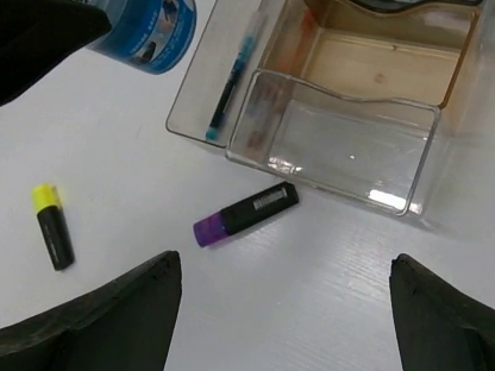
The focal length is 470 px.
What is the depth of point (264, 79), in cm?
39.4
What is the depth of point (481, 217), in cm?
35.9
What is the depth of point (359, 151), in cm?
40.8
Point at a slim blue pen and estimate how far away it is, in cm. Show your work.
Pixel: (258, 19)
Opposite edges: (210, 140), (260, 12)
Size in the image = √((260 − 210)² + (140 − 12)²) = 137 px
Actual size ≈ 14.6 cm
Distance = focal length × actual size / size in the image = 470 × 14.6 / 137 = 50.1 cm
